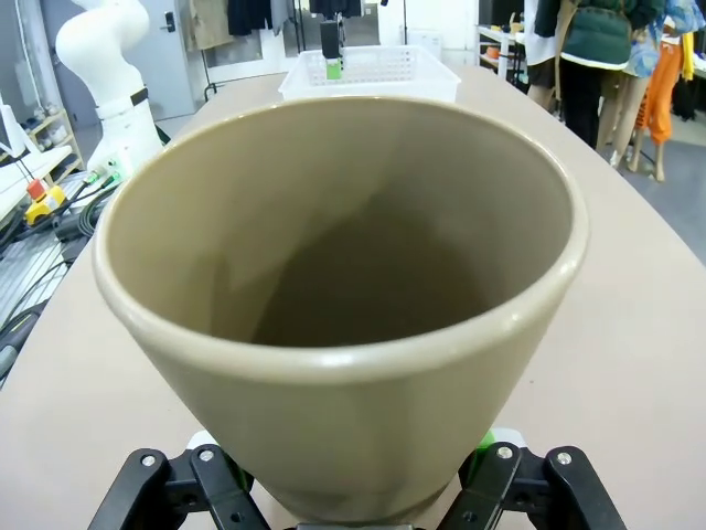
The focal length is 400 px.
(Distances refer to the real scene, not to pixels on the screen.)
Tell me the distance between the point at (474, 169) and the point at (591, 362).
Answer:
18.1 centimetres
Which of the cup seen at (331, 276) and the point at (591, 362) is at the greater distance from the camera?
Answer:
The point at (591, 362)
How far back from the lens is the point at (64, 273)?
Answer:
55.0 centimetres
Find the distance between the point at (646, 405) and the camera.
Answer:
18.5 centimetres
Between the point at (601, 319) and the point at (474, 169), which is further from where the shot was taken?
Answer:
The point at (601, 319)
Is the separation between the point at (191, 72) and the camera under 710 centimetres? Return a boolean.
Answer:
True
